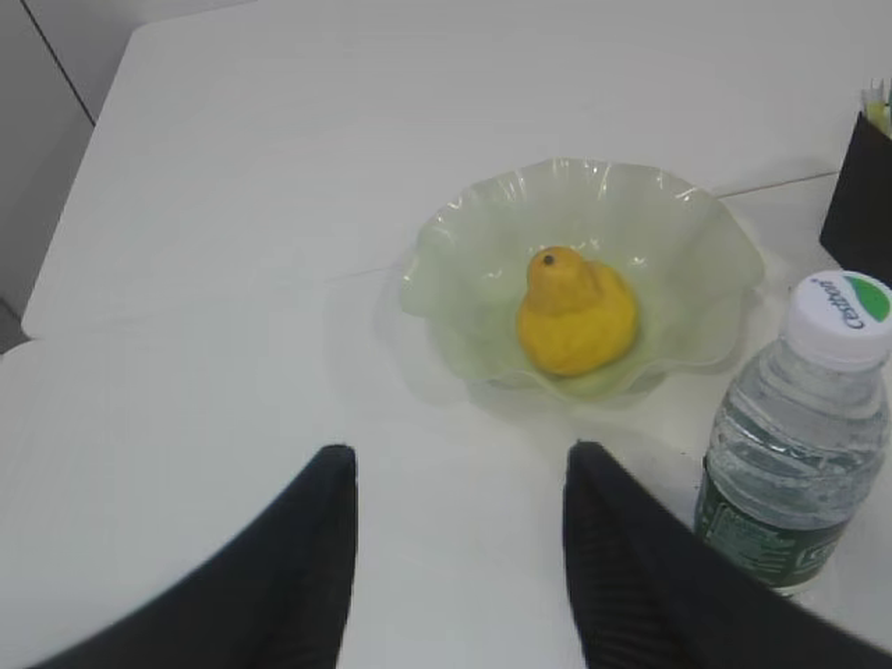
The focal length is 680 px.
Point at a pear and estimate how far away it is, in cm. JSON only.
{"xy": [577, 314], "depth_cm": 39.7}
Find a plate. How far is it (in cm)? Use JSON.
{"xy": [448, 272], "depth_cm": 47.7}
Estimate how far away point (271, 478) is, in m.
0.415
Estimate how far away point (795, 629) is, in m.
0.068
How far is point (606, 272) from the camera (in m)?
0.413
